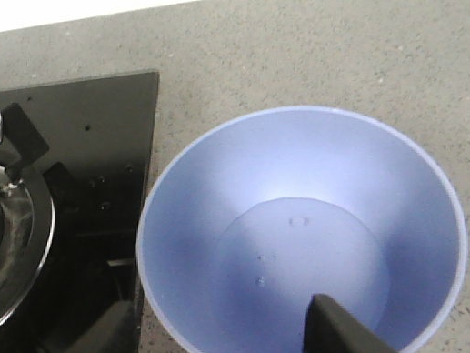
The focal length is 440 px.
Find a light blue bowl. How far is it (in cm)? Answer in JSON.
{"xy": [294, 204], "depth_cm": 28.4}
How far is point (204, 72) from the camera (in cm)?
39.5
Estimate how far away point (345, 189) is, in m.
0.27
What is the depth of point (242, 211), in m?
0.29
